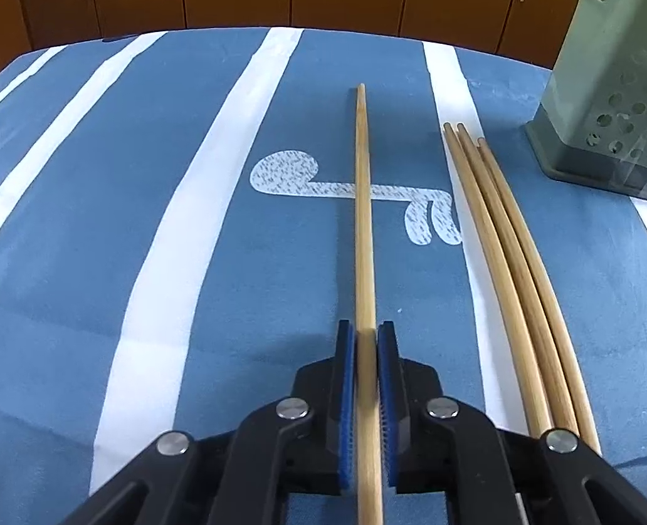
* **estimated depth of the point at (468, 155):** 195 millimetres
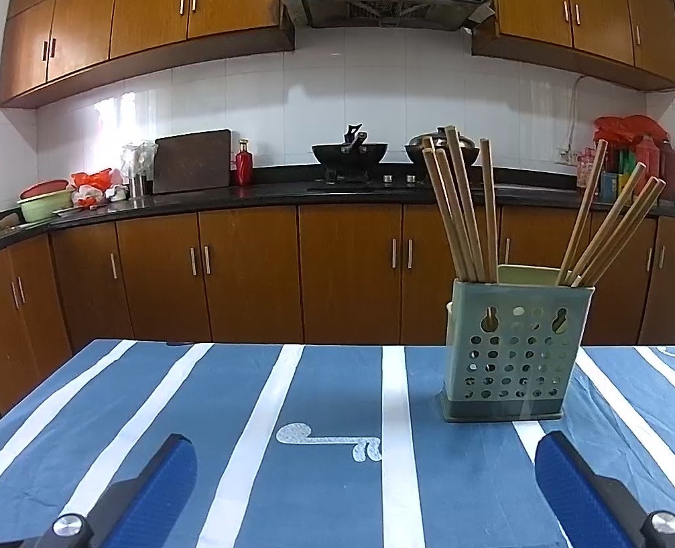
* **estimated depth of the point at (592, 451):** 303 millimetres
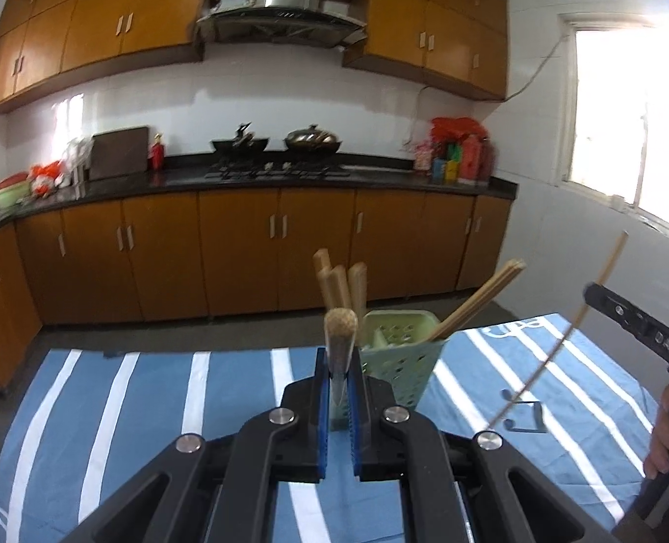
* **estimated depth of the point at (134, 339):** 1318 millimetres
